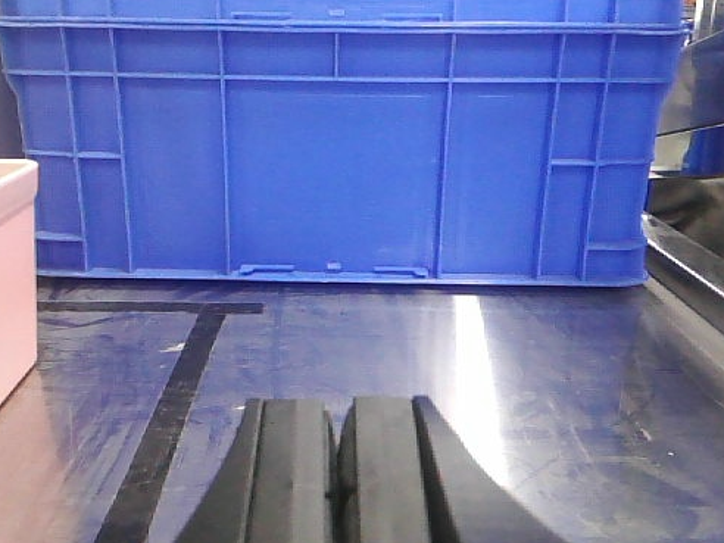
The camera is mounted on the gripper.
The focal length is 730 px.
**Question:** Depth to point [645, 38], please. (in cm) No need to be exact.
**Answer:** approx. 45 centimeters

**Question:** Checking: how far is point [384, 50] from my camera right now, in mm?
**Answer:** approx. 442 millimeters

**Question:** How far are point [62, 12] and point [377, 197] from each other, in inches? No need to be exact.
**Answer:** approx. 9 inches

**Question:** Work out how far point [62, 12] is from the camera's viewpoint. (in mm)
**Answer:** approx. 432 millimeters

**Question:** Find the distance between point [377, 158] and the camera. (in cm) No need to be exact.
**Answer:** approx. 46 centimeters

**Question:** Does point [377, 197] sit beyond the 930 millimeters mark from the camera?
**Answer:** no

